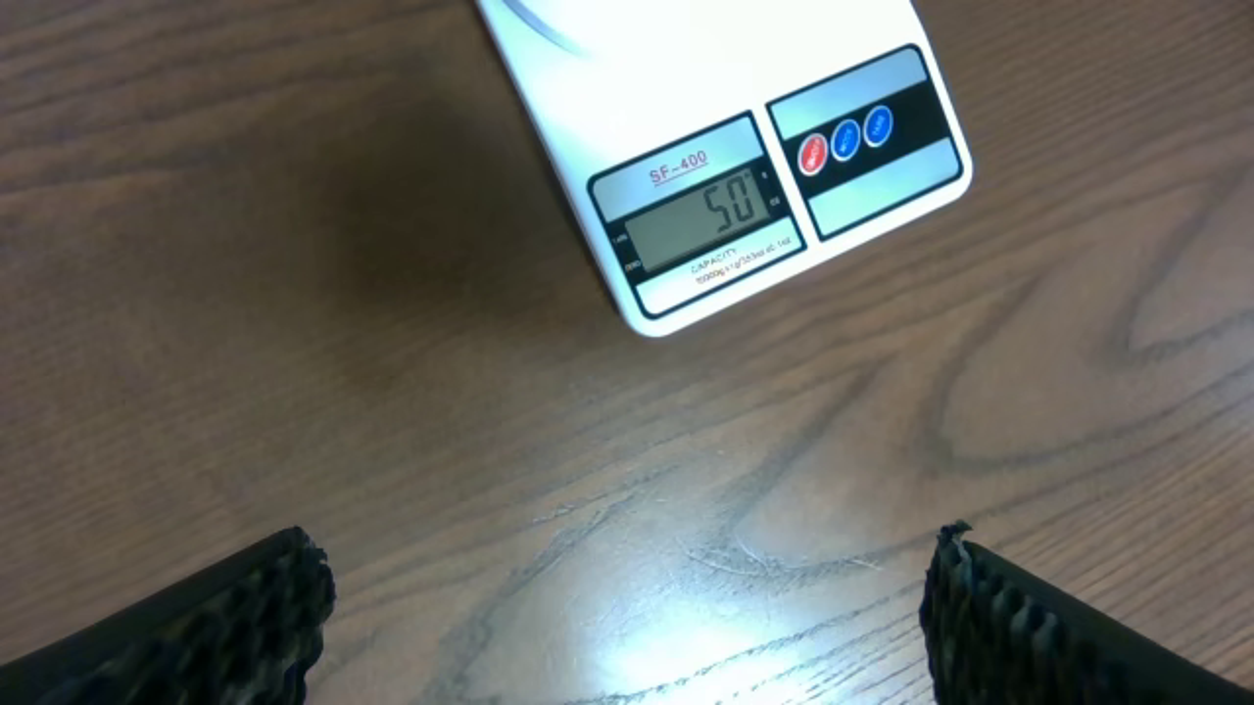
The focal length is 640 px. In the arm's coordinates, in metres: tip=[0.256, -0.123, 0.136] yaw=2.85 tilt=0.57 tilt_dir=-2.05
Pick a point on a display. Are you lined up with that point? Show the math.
Display: at (716, 212)
Going straight down, the gripper lands at: (583, 481)
Error right in the image ≈ 0.044 m
Error up in the image ≈ 0.099 m
Image right, in the arm's axes = (cos(yaw), sin(yaw)) = (cos(2.85), sin(2.85)) = (-0.958, 0.287)
Image up, in the arm's axes = (-sin(yaw), cos(yaw)) = (-0.287, -0.958)
Move = error right · image right + error up · image up = 0.044 · (-0.958, 0.287) + 0.099 · (-0.287, -0.958) = (-0.071, -0.082) m
Goal = tip + move = (0.256, -0.123) + (-0.071, -0.082) = (0.185, -0.205) m
Distance to move = √((-0.071)² + (-0.082)²) = 0.108 m
Lined up (within 0.02 m)? 0.108 ≥ 0.02, so no
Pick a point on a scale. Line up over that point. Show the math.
Scale: at (747, 120)
Going straight down, the gripper lands at: (583, 481)
Error right in the image ≈ 0.055 m
Error up in the image ≈ 0.132 m
Image right, in the arm's axes = (cos(yaw), sin(yaw)) = (cos(2.85), sin(2.85)) = (-0.958, 0.287)
Image up, in the arm's axes = (-sin(yaw), cos(yaw)) = (-0.287, -0.958)
Move = error right · image right + error up · image up = 0.055 · (-0.958, 0.287) + 0.132 · (-0.287, -0.958) = (-0.091, -0.111) m
Goal = tip + move = (0.256, -0.123) + (-0.091, -0.111) = (0.165, -0.234) m
Distance to move = √((-0.091)² + (-0.111)²) = 0.144 m
Lined up already (within 0.02 m)? 0.144 ≥ 0.02, so no
